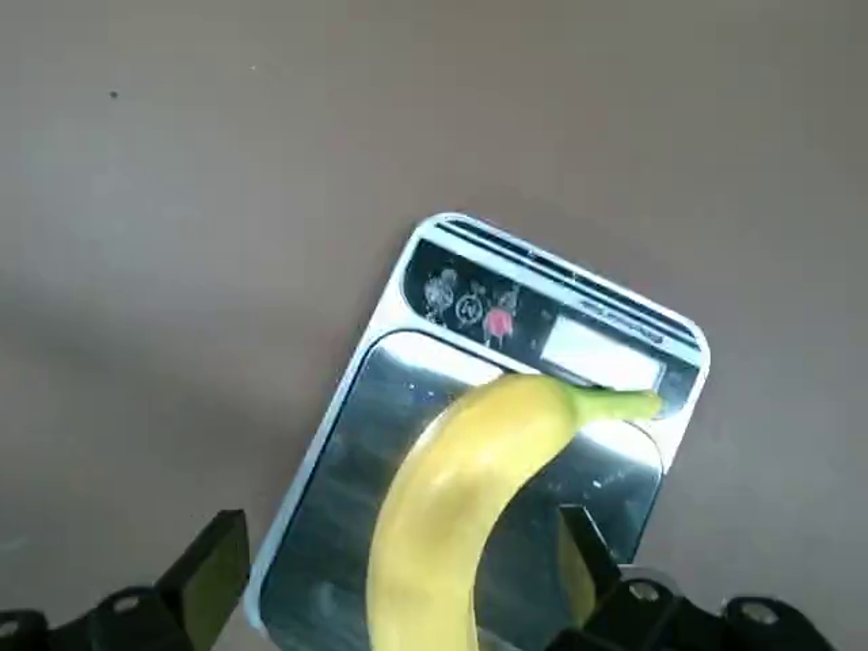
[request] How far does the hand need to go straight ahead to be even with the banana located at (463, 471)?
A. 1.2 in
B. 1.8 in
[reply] A
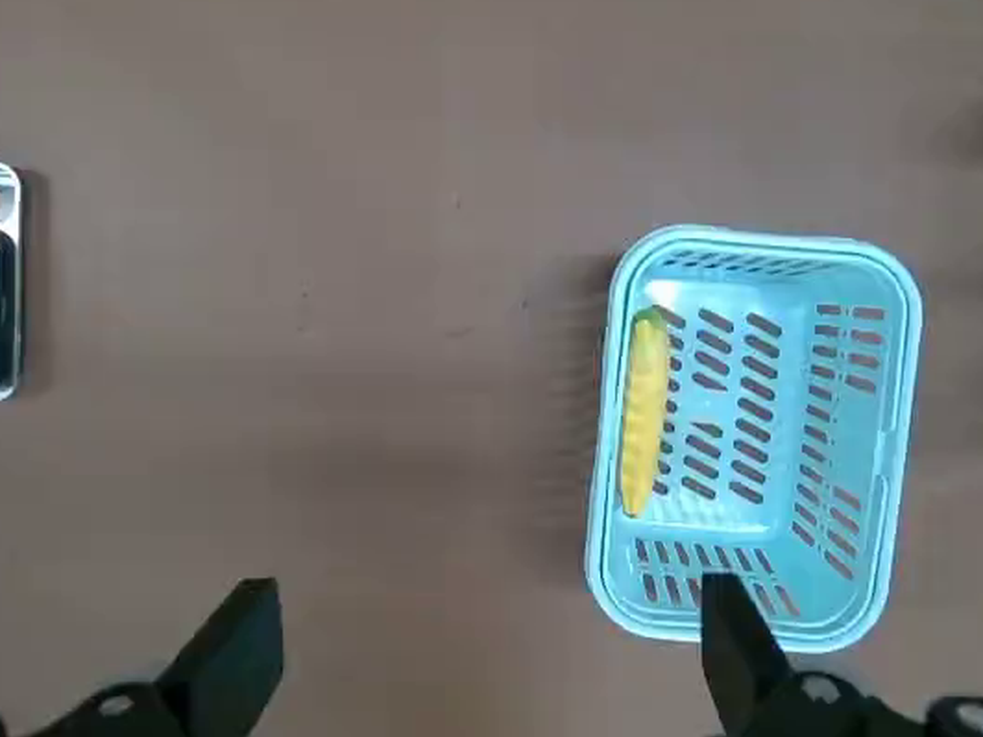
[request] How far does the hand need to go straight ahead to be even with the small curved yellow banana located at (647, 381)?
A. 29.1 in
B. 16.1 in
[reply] B
